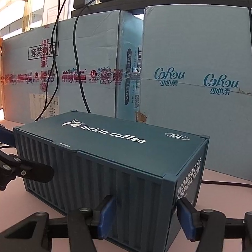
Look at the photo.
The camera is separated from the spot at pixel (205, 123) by 31.6 cm.
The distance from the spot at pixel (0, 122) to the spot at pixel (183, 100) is 59.1 cm.
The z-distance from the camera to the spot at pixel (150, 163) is 13.9 cm.
